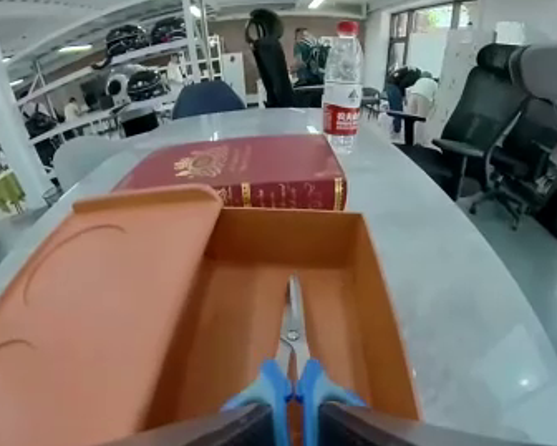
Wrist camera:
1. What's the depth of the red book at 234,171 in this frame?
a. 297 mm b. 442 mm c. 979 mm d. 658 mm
a
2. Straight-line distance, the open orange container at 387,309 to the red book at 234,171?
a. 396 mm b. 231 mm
b
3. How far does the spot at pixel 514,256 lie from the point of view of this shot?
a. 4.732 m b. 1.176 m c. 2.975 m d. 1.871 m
b
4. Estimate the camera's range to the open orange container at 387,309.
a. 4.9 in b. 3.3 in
a
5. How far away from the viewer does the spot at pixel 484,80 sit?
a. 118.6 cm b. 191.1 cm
a
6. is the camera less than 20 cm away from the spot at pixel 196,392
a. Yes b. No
a
